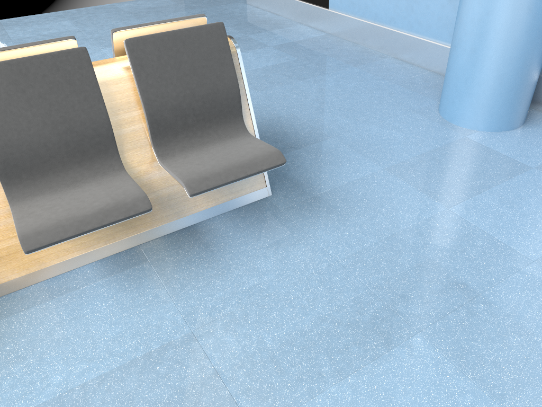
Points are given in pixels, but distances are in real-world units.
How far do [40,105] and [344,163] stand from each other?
67.2 inches

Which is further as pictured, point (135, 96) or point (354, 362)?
point (135, 96)

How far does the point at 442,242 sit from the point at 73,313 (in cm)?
170

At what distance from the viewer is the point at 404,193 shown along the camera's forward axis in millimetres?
2608

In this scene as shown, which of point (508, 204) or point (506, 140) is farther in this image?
point (506, 140)

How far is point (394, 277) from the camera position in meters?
2.07

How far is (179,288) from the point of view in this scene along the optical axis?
6.74 ft

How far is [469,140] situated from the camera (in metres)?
3.10

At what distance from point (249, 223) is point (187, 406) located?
1.03 m

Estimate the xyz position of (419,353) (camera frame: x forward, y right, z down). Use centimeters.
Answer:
(175, 56, 56)

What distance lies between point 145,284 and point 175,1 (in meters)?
5.69

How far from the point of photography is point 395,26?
438cm

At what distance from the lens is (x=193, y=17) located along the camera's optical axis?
2363 millimetres

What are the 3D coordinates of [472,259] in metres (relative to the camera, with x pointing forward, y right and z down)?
(2.16, 0.93, 0.26)

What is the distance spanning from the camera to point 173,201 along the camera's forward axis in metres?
2.35

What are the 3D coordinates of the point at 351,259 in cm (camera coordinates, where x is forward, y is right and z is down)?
(218, 37, 26)

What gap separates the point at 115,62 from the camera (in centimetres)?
215

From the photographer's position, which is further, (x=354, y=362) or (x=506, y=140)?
(x=506, y=140)

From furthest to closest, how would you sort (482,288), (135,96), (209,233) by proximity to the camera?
(209,233), (135,96), (482,288)

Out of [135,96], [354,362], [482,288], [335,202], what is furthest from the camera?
[335,202]

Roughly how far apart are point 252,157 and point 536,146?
1.99m

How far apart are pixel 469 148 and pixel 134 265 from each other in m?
2.18

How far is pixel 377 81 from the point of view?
13.1 ft
